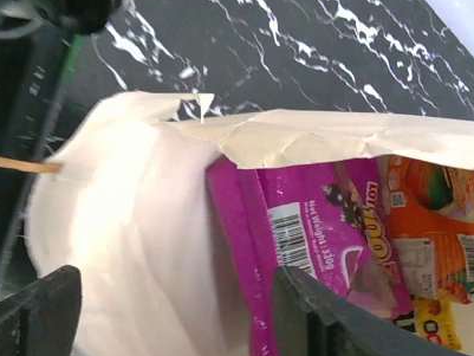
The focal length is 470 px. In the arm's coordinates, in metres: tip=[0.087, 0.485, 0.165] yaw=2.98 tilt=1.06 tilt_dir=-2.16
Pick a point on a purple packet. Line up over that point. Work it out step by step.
Purple packet: at (319, 240)
Going straight down, the gripper lands at: (28, 257)
Error right in the picture ≈ 0.131 m
Error up in the picture ≈ 0.009 m
Picture right, in the arm's axes = (cos(yaw), sin(yaw)) = (cos(2.98), sin(2.98)) = (-0.987, 0.161)
Picture up, in the arm's axes = (-sin(yaw), cos(yaw)) = (-0.161, -0.987)
Move = error right × picture right + error up × picture up = 0.131 × (-0.987, 0.161) + 0.009 × (-0.161, -0.987) = (-0.131, 0.012) m
Target = tip + move = (0.087, 0.485) + (-0.131, 0.012) = (-0.044, 0.497) m
Distance to move = √((-0.131)² + 0.012²) = 0.132 m
Lined up before moving (within 0.02 m)? 0.132 ≥ 0.02, so no
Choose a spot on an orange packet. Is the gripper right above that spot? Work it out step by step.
Orange packet: at (437, 240)
Going straight down, the gripper lands at: (28, 257)
Error right in the picture ≈ 0.256 m
Error up in the picture ≈ 0.009 m
Picture right, in the arm's axes = (cos(yaw), sin(yaw)) = (cos(2.98), sin(2.98)) = (-0.987, 0.161)
Picture up, in the arm's axes = (-sin(yaw), cos(yaw)) = (-0.161, -0.987)
Move = error right × picture right + error up × picture up = 0.256 × (-0.987, 0.161) + 0.009 × (-0.161, -0.987) = (-0.254, 0.032) m
Target = tip + move = (0.087, 0.485) + (-0.254, 0.032) = (-0.167, 0.517) m
Distance to move = √((-0.254)² + 0.032²) = 0.256 m
Lined up (within 0.02 m)? 0.256 ≥ 0.02, so no
